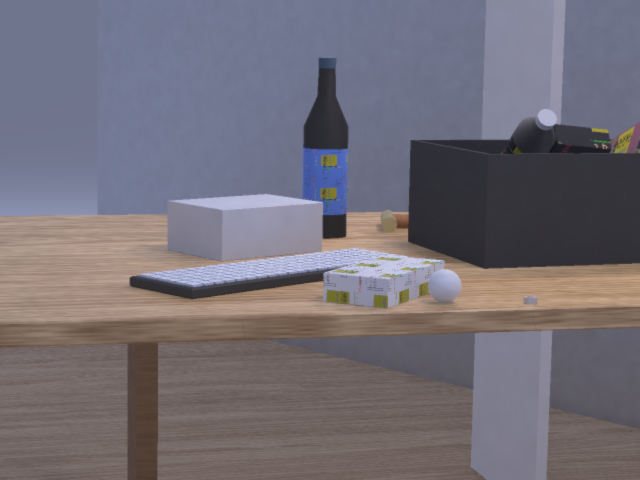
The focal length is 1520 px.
- quick check: the ball at x=444, y=286 or the surface at x=632, y=261 closer to cam?
- the ball at x=444, y=286
- What's the distance to the keyboard at x=250, y=274 from the camera position (metres)?
- roughly 2.05 m
- Next, the distance between the box at x=244, y=226 and the bottle at x=327, y=153. Answer in metres.
- roughly 0.30 m
- Where along the depth axis is the bottle at x=327, y=153, counting from the camera (metres)?
- roughly 2.54 m
- From where the camera is, is the surface at x=250, y=399 the more distant one compared to the surface at x=477, y=217?
- yes
- What distance separates the box at x=244, y=226 from the camera (metres)?
- roughly 2.30 m
- Please report the distance between the lens and the surface at x=442, y=146. Answer in metres.
- roughly 2.39 m
- How far is the surface at x=480, y=289 from where the picture was taken (metres)?
- roughly 2.07 m
